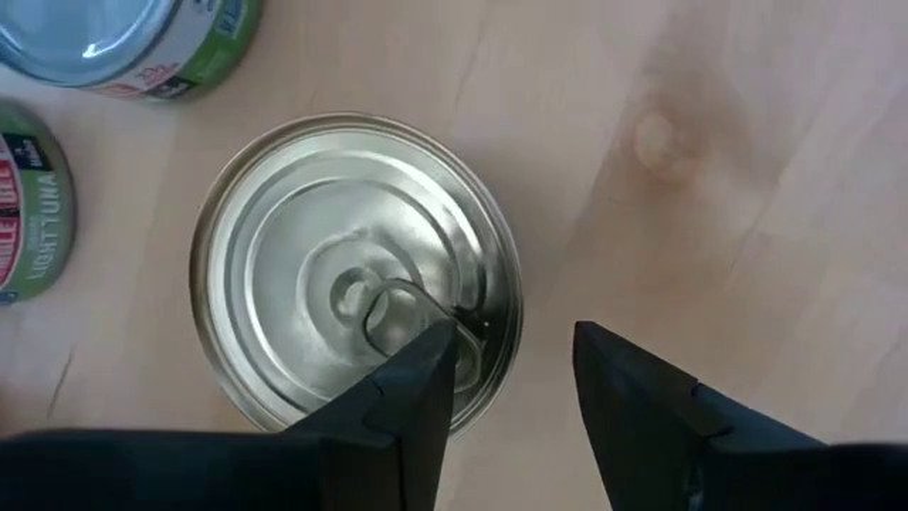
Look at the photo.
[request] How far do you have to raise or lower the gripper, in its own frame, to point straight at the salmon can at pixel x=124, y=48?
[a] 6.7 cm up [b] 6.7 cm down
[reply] [a] 6.7 cm up
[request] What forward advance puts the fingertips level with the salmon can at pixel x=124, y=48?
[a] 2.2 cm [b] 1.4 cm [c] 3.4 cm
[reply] [c] 3.4 cm
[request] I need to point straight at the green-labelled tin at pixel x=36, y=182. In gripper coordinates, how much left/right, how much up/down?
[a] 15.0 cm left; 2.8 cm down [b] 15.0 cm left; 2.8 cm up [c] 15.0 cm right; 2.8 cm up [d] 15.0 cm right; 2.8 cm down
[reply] [b] 15.0 cm left; 2.8 cm up
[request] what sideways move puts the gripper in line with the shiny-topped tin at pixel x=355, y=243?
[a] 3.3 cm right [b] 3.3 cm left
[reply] [b] 3.3 cm left
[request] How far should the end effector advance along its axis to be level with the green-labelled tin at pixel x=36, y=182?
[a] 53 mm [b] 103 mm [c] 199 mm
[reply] [a] 53 mm
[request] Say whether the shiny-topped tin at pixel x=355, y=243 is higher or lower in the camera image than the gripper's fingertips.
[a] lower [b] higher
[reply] [b] higher
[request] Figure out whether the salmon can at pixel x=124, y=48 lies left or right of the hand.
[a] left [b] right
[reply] [a] left
